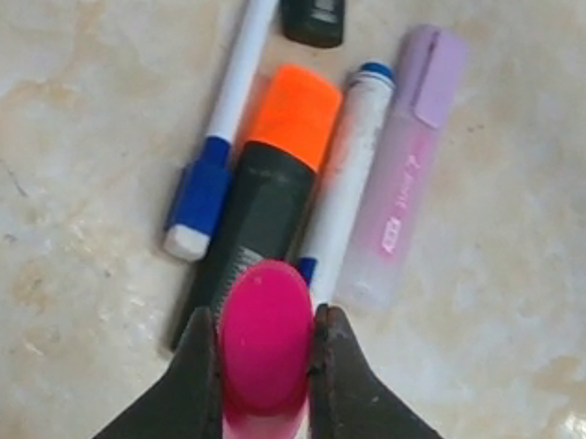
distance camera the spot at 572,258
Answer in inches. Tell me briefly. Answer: 13.7 in, roughly.
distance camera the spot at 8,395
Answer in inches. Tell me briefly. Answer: 8.8 in, roughly.
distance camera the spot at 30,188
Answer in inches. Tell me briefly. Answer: 9.3 in, roughly.
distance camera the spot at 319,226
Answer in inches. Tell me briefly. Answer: 10.7 in, roughly.
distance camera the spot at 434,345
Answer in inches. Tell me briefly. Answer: 11.9 in, roughly.
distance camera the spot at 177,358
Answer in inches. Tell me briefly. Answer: 4.6 in, roughly.
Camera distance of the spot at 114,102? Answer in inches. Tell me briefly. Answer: That's 10.0 in.
